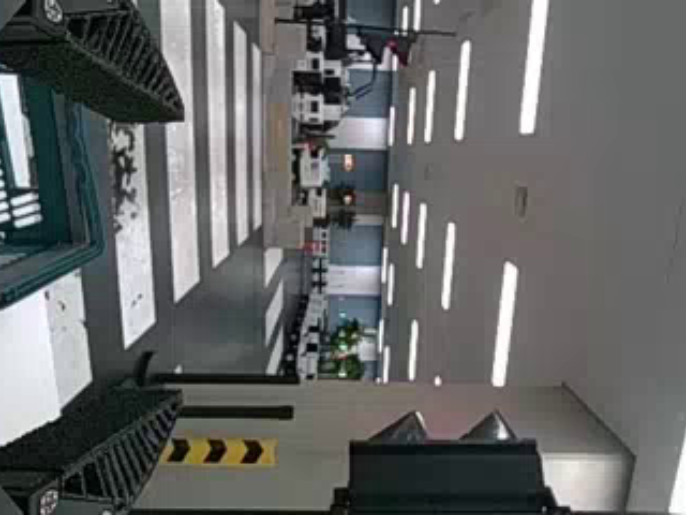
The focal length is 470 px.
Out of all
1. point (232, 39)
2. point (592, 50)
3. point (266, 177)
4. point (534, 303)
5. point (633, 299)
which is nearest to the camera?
point (633, 299)

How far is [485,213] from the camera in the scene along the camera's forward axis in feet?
16.502

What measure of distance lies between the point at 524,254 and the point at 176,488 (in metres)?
3.109

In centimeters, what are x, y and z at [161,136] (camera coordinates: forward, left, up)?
(284.0, 109.8, 73.7)

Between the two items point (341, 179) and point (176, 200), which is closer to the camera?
point (176, 200)

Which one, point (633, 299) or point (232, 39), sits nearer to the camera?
point (633, 299)

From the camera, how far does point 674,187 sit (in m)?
2.174

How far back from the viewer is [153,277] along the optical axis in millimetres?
2798

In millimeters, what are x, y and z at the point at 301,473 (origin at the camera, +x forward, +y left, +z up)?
(2422, 216, -1122)

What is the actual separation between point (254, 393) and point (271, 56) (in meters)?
4.728

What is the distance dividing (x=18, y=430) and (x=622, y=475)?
283.3 cm

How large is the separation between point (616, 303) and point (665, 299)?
0.412 metres

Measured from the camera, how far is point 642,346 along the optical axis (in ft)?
7.810

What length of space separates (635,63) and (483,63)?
9.799ft

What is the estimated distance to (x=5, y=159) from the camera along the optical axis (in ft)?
1.246

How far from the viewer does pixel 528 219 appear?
3902 mm

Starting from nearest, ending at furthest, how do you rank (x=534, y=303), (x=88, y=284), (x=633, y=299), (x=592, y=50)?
(x=88, y=284)
(x=633, y=299)
(x=592, y=50)
(x=534, y=303)

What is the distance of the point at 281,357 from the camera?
9.188 metres

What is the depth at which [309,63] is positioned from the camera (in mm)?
8459

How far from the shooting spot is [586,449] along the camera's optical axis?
2.444 m

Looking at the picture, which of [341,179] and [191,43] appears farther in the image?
[341,179]

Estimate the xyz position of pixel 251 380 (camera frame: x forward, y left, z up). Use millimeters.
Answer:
(2754, 535, -726)

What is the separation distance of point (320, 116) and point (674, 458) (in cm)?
795.1
